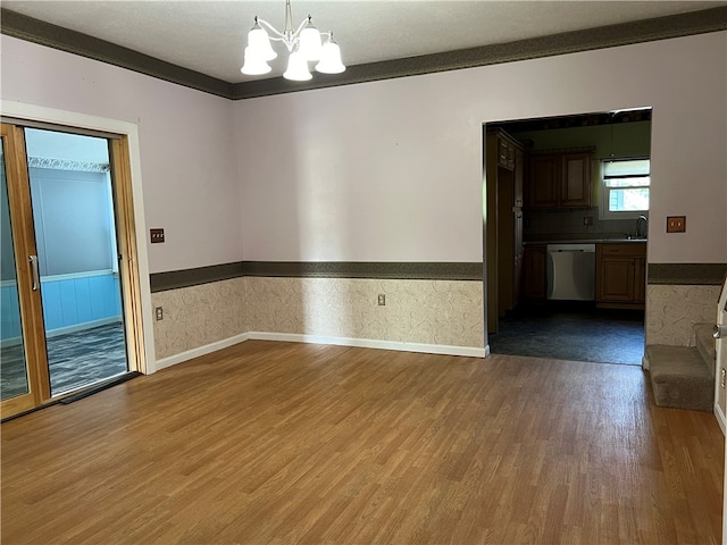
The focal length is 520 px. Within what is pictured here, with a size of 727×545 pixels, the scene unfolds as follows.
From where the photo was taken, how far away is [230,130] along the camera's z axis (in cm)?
520

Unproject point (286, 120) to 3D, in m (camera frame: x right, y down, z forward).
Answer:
(-0.74, -1.47, 5.03)

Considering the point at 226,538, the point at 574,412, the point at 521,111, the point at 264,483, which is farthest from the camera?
the point at 521,111

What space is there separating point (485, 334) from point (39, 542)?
3.42 metres

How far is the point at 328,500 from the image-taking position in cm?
228

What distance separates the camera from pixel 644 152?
6734 millimetres

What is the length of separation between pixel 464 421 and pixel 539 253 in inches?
169

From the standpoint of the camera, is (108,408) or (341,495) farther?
(108,408)

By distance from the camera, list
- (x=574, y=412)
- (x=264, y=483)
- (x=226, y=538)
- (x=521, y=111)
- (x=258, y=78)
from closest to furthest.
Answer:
(x=226, y=538), (x=264, y=483), (x=574, y=412), (x=521, y=111), (x=258, y=78)

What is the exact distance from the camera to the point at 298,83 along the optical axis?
4.91 m

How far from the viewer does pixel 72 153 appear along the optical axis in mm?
4188

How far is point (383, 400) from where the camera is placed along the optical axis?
11.5 ft

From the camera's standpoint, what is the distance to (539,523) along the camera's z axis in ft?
6.75

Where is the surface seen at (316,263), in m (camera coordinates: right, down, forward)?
(-0.46, -0.08, 5.07)

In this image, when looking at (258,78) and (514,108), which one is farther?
(258,78)

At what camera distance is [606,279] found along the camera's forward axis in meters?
6.34

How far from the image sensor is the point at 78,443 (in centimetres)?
295

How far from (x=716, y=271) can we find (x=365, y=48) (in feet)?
10.3

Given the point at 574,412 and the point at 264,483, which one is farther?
the point at 574,412

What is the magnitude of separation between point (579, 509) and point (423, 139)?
10.5 ft

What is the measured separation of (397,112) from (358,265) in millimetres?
1417

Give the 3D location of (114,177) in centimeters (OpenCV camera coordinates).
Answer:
(-197, -75, 411)

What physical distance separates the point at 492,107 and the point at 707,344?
234 centimetres
